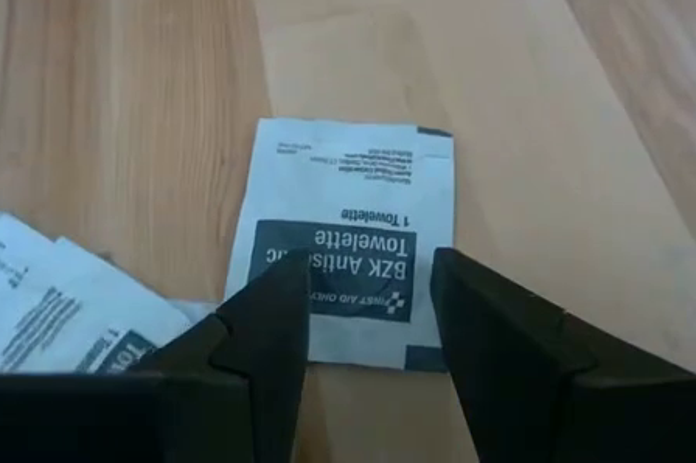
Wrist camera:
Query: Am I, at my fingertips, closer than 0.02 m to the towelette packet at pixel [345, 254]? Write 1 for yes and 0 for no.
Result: 1
